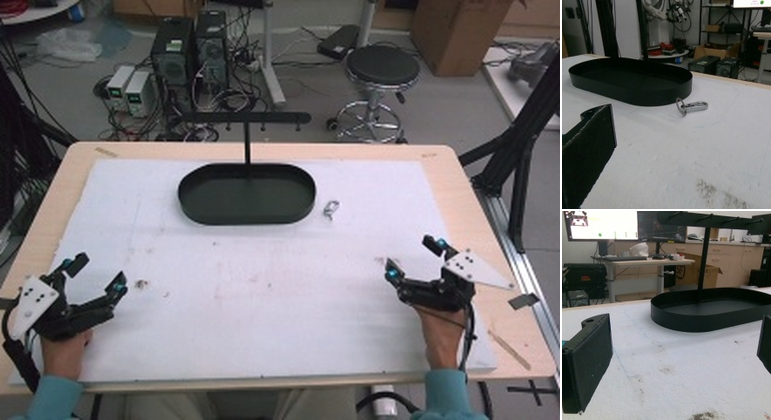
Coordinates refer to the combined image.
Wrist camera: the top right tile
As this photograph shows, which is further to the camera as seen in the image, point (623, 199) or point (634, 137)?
point (634, 137)

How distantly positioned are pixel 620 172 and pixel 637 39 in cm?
250.4

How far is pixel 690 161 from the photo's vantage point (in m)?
0.206

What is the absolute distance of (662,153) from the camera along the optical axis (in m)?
0.220

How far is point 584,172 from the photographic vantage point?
69 mm

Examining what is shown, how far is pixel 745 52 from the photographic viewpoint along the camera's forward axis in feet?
9.076

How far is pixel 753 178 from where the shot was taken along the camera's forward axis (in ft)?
0.590

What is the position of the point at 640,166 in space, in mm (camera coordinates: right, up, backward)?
(-27, -66, -204)

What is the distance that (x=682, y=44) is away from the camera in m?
3.376

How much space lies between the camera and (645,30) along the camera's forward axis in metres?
0.433

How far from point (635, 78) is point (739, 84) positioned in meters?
0.238

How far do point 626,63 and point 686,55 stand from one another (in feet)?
9.891

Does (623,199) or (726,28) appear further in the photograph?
(726,28)

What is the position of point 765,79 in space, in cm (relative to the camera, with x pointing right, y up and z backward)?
(123.2, 31.0, -226.4)

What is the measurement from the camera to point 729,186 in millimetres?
173

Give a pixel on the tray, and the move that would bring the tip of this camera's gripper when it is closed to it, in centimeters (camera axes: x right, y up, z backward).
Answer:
(631, 80), offset (-9.7, 6.1, -33.1)

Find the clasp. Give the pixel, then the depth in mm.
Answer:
[692, 106], 308 mm

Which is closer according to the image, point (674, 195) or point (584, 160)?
point (584, 160)

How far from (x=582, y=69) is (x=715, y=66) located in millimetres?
1567
